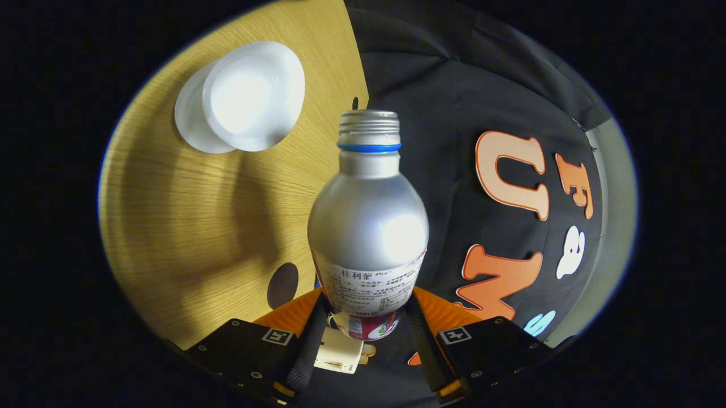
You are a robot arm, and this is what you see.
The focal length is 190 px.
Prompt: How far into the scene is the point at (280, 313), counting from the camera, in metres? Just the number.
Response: 0.090

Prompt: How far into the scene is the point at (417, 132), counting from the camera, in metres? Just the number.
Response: 0.494

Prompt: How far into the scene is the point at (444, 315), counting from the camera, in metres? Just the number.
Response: 0.086

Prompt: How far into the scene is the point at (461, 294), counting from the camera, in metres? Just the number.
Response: 0.437

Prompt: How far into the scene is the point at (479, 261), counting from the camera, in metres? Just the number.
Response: 0.433

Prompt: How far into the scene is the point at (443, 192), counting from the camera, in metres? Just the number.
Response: 0.480

